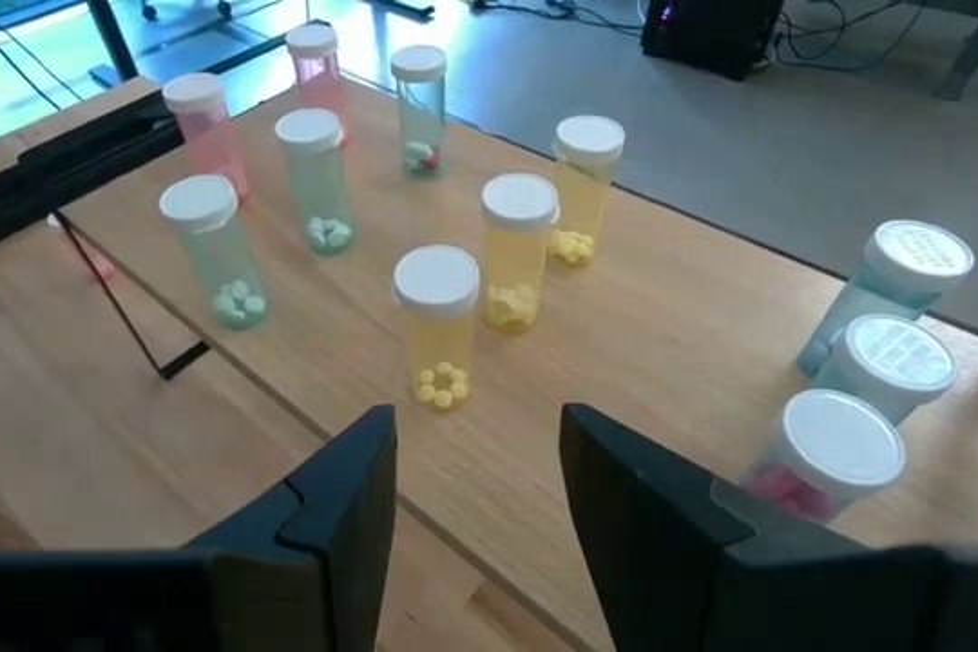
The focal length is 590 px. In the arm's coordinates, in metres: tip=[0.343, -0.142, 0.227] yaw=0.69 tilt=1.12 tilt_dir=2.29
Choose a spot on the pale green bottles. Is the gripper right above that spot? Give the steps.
Pale green bottles: at (212, 250)
Where the gripper would land: (486, 596)
Error right in the picture ≈ -0.096 m
Error up in the picture ≈ 0.109 m
Picture right, in the arm's axes = (cos(yaw), sin(yaw)) = (cos(0.69), sin(0.69)) = (0.771, 0.637)
Picture up, in the arm's axes = (-sin(yaw), cos(yaw)) = (-0.637, 0.771)
Move = error right * picture right + error up * picture up = -0.096 * (0.771, 0.637) + 0.109 * (-0.637, 0.771) = (-0.143, 0.023) m
Goal = tip + move = (0.343, -0.142) + (-0.143, 0.023) = (0.200, -0.119) m
Length of the move = sqrt((-0.143)^2 + 0.023^2) = 0.145 m
Lined up (within 0.02 m)? 0.145 >= 0.02, so no
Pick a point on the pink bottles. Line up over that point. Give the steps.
Pink bottles: at (196, 120)
Where the gripper would land: (486, 596)
Error right in the picture ≈ -0.121 m
Error up in the picture ≈ 0.191 m
Picture right, in the arm's axes = (cos(yaw), sin(yaw)) = (cos(0.69), sin(0.69)) = (0.771, 0.637)
Picture up, in the arm's axes = (-sin(yaw), cos(yaw)) = (-0.637, 0.771)
Move = error right * picture right + error up * picture up = -0.121 * (0.771, 0.637) + 0.191 * (-0.637, 0.771) = (-0.215, 0.070) m
Goal = tip + move = (0.343, -0.142) + (-0.215, 0.070) = (0.128, -0.072) m
Length of the move = sqrt((-0.215)^2 + 0.070^2) = 0.226 m
Already lined up (within 0.02 m)? 0.226 >= 0.02, so no
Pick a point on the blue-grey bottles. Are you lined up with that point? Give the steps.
Blue-grey bottles: at (891, 354)
Where the gripper would land: (486, 596)
Error right in the picture ≈ 0.108 m
Error up in the picture ≈ 0.038 m
Picture right, in the arm's axes = (cos(yaw), sin(yaw)) = (cos(0.69), sin(0.69)) = (0.771, 0.637)
Picture up, in the arm's axes = (-sin(yaw), cos(yaw)) = (-0.637, 0.771)
Move = error right * picture right + error up * picture up = 0.108 * (0.771, 0.637) + 0.038 * (-0.637, 0.771) = (0.059, 0.098) m
Goal = tip + move = (0.343, -0.142) + (0.059, 0.098) = (0.402, -0.044) m
Length of the move = sqrt(0.059^2 + 0.098^2) = 0.114 m
Lined up (within 0.02 m)? 0.114 >= 0.02, so no
